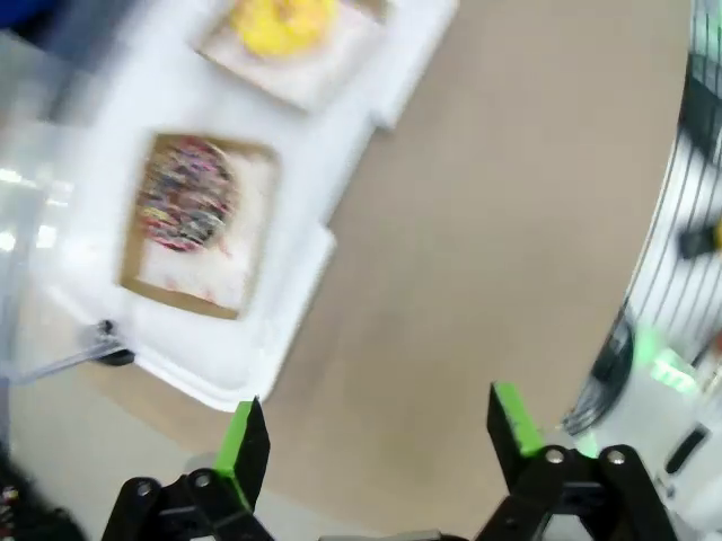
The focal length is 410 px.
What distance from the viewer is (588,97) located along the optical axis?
0.998 ft

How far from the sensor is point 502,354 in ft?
1.073

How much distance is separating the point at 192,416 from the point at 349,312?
18.7 cm

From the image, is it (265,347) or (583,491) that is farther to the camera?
(265,347)

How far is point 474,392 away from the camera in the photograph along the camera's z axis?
0.332 meters

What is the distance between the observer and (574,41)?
0.301 meters

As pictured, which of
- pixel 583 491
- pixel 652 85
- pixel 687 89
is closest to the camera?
pixel 583 491

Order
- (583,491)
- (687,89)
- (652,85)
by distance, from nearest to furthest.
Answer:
(583,491)
(652,85)
(687,89)

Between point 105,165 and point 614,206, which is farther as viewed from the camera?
point 105,165

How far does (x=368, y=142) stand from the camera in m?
0.326

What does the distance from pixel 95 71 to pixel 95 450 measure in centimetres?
142.4

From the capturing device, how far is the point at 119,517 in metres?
0.073

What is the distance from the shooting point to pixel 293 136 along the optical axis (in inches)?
12.82

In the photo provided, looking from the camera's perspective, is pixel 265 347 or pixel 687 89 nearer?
pixel 265 347

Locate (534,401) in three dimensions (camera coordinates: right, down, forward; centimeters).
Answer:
(15.4, 11.2, 32.8)

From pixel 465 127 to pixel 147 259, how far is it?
1.002ft

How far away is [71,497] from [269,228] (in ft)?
5.826

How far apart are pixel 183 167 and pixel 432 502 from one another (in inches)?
14.79

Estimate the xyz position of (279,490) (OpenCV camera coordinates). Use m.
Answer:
(-0.080, 0.211, 0.359)

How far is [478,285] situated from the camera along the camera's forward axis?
0.325 m

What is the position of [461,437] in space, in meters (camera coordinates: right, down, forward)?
(0.091, 0.144, 0.337)

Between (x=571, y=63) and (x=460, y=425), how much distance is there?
344mm

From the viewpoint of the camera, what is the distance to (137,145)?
0.340 meters
